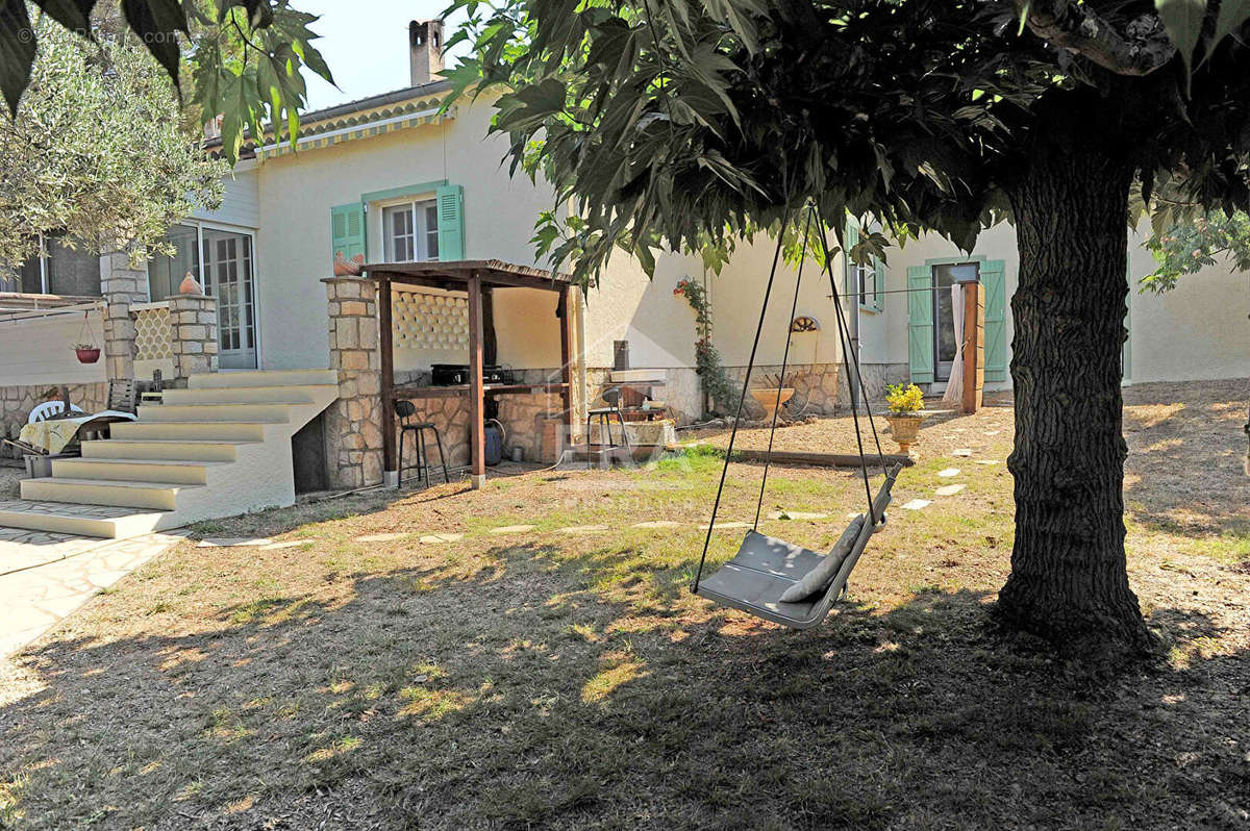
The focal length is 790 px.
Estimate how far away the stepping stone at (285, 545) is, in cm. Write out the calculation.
Edge pixels: (261, 546), (310, 541)
Physical size ≈ 37.3 cm
Size in pixels = sqrt((310 - 261)^2 + (546 - 541)^2) = 49 px
Depth = focal length * physical size / size in pixels = 790 * 37.3 / 49 = 601.4 cm
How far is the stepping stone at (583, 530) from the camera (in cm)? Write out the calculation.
Edge pixels: (559, 530), (608, 528)
Physical size ≈ 37.4 cm
Size in pixels = sqrt((608 - 559)^2 + (530 - 528)^2) = 49 px
Depth = focal length * physical size / size in pixels = 790 * 37.4 / 49 = 603.0 cm
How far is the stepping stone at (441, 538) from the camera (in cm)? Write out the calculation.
Edge pixels: (418, 540), (463, 537)
Physical size ≈ 34.1 cm
Size in pixels = sqrt((463 - 418)^2 + (540 - 537)^2) = 45 px
Depth = focal length * physical size / size in pixels = 790 * 34.1 / 45 = 598.6 cm
